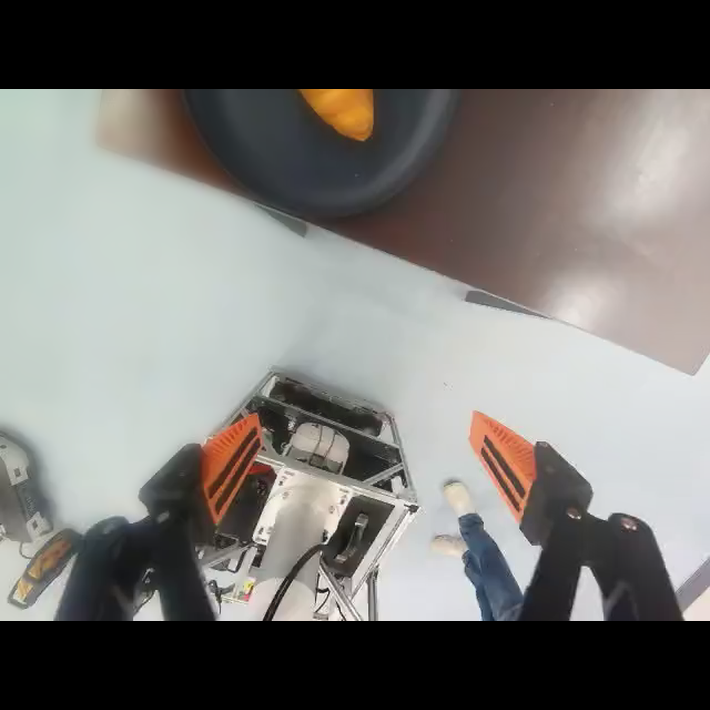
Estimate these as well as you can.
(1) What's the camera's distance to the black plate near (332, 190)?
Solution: 26.8 centimetres
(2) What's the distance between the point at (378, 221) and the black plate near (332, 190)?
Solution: 5.6 centimetres
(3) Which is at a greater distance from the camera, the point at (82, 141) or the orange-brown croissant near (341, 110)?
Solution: The point at (82, 141)
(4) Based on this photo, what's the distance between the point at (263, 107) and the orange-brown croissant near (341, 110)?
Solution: 8.5 centimetres
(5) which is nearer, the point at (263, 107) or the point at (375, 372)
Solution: The point at (263, 107)
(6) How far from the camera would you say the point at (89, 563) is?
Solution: 8.6 centimetres
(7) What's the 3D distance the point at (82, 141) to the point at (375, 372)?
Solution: 122.9 centimetres
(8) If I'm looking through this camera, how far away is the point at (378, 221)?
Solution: 28.5 centimetres
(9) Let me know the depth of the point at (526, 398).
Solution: 112.3 centimetres
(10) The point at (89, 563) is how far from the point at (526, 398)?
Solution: 129.9 centimetres
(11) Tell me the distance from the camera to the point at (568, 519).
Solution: 10.2 centimetres
